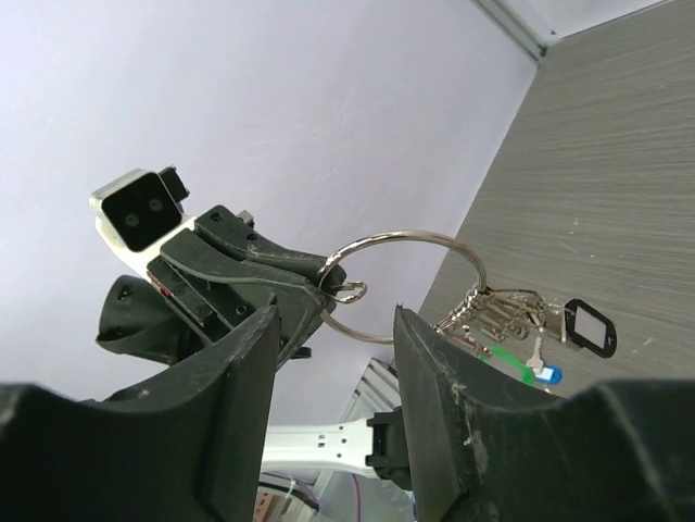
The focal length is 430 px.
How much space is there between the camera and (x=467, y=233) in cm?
80.6

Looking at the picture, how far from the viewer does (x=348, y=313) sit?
84.3 centimetres

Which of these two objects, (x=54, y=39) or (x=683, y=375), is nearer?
(x=683, y=375)

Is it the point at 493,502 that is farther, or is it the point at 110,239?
the point at 110,239

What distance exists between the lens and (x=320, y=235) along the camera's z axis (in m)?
0.79

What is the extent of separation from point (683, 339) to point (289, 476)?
69.4 cm

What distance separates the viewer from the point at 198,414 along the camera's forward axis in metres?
0.07

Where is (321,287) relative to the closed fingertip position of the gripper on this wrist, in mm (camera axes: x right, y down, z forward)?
(-7, -8, 47)

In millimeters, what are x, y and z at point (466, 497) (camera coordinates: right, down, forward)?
(21, 39, 71)

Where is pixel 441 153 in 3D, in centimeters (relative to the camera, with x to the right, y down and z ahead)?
(20.0, -22.4, 85.3)

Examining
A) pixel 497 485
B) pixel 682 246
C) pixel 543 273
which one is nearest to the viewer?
pixel 497 485

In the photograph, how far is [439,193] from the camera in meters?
0.87

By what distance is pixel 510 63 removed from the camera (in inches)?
34.37

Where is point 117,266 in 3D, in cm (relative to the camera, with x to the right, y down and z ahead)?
(-35.9, 0.2, 68.0)

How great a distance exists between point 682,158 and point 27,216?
0.89m

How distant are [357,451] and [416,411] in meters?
0.45

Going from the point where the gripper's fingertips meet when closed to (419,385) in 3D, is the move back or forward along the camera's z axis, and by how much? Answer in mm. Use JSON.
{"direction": "back", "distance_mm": 47}

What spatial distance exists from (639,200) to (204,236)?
545mm

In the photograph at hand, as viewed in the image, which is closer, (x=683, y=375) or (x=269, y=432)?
(x=683, y=375)

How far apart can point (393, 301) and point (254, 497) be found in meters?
0.77

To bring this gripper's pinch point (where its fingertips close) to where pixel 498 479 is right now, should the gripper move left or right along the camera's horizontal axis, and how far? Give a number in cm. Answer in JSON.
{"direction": "right", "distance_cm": 2.4}

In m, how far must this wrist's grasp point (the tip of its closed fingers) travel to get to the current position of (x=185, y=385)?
0.07

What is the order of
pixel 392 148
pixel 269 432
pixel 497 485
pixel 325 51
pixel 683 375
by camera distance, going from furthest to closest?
pixel 392 148
pixel 325 51
pixel 269 432
pixel 683 375
pixel 497 485

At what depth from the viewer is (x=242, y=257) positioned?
246 mm

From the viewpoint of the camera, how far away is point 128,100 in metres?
0.64

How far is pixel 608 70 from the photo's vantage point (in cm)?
68.3

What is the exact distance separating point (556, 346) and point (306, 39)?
0.62 meters
